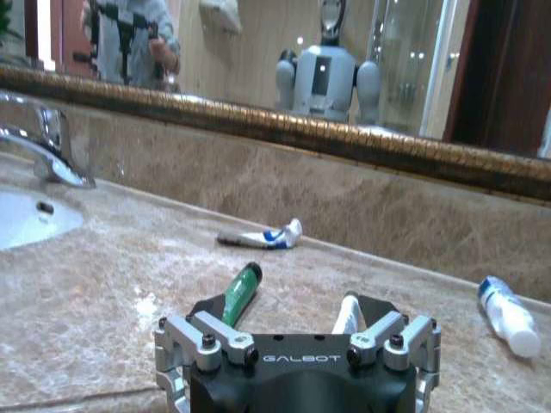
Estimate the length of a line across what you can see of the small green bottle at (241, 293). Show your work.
Real size ≈ 3.0 cm
Edges: (228, 285), (251, 300)
Size in pixels = √((251 − 228)² + (300 − 285)²) = 27 px
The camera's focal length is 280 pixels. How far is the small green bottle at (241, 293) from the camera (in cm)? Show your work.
Distance = focal length × real size ÷ size in pixels = 280 × 3.0 ÷ 27 = 31.1 cm
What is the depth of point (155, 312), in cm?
27.6
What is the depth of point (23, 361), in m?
0.201
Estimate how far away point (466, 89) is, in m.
1.460
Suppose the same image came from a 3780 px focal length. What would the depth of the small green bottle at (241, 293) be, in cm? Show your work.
Distance = focal length × real size ÷ size in pixels = 3780 × 3.0 ÷ 27 = 420.0 cm
